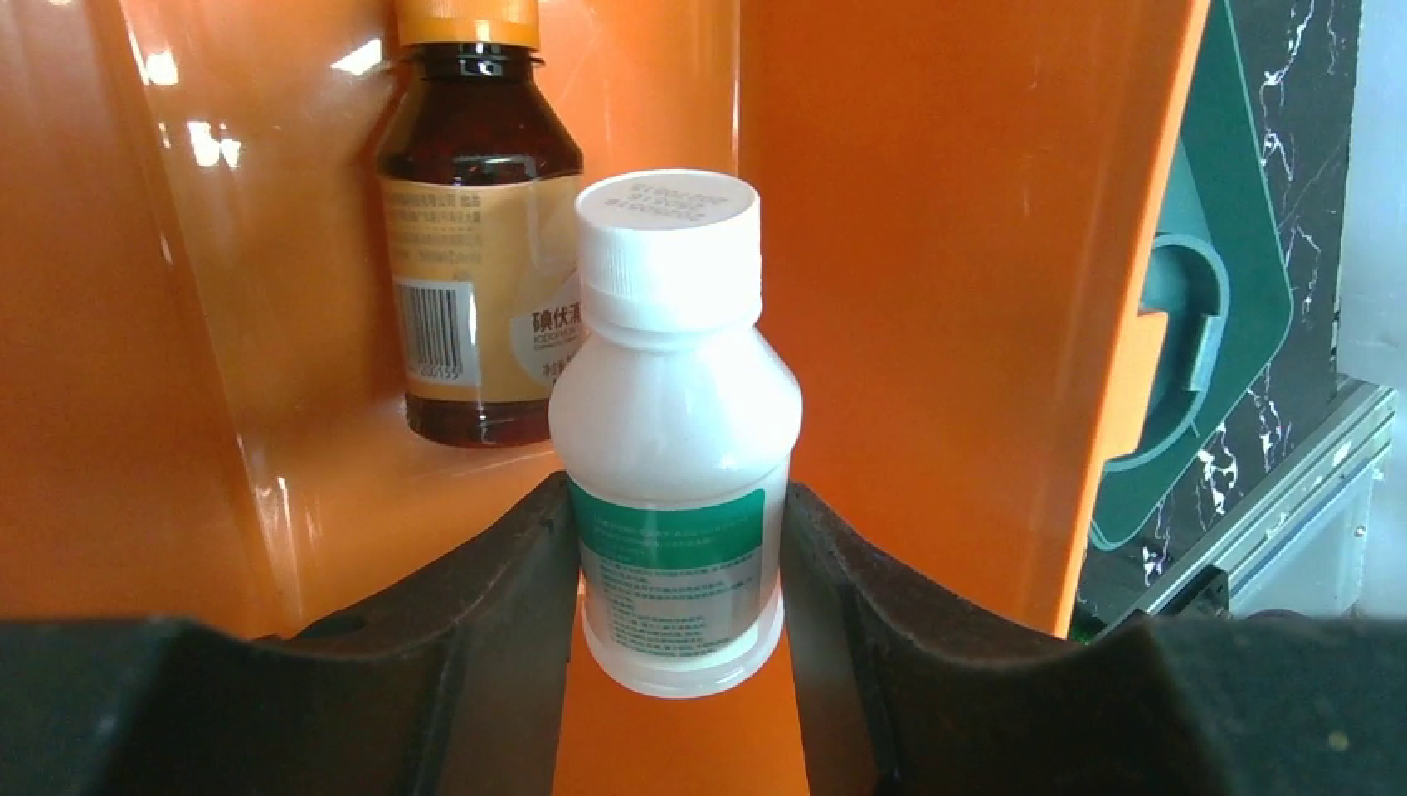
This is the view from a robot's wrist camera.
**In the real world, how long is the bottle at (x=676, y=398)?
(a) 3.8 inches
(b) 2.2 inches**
a

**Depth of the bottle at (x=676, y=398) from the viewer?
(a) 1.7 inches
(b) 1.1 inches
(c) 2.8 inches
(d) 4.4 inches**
d

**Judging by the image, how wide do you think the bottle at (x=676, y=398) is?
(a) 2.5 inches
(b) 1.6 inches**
b

